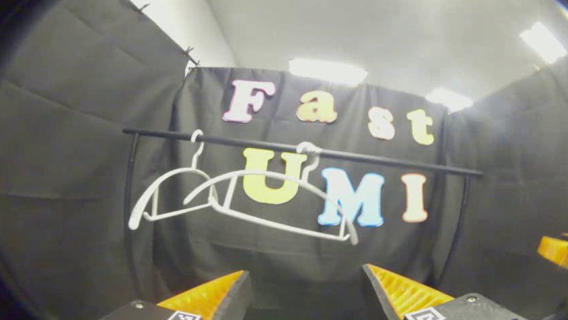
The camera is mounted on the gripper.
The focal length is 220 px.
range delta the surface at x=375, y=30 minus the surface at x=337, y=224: 83.5 cm
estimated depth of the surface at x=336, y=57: 249.2 cm
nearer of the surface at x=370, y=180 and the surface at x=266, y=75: the surface at x=370, y=180
